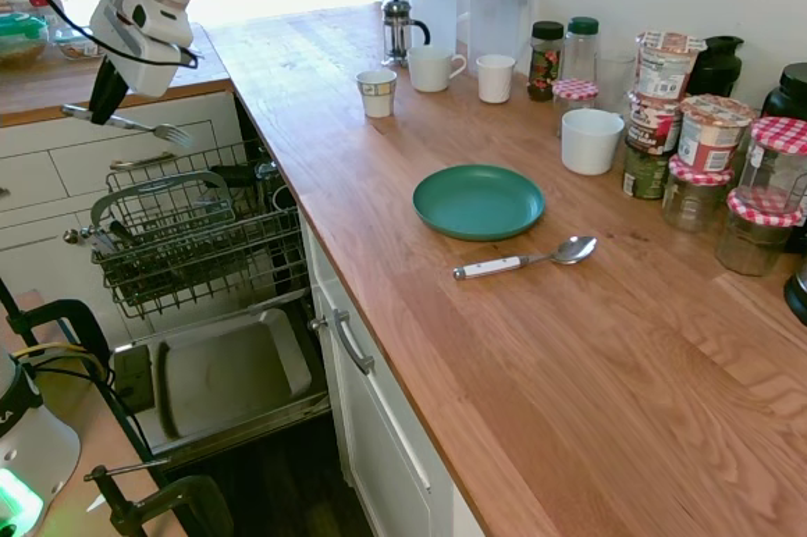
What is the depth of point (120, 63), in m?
0.75
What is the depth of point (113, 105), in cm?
79.7
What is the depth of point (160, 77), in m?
0.73
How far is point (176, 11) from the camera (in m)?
0.75
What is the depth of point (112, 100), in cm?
79.1
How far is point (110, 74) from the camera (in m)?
0.78
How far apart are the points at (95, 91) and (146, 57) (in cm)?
15.4
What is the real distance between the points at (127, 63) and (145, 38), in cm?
5.7
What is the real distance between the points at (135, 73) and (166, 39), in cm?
6.1
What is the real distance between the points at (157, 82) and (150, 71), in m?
0.02
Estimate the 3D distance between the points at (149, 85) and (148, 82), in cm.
0.4
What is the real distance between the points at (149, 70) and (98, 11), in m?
0.18
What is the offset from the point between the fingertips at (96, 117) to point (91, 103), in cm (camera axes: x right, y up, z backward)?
-0.2, 1.9, 1.0
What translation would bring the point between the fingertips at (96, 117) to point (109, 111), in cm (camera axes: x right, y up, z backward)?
2.3, 0.7, 0.7
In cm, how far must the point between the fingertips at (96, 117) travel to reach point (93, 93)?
3.5
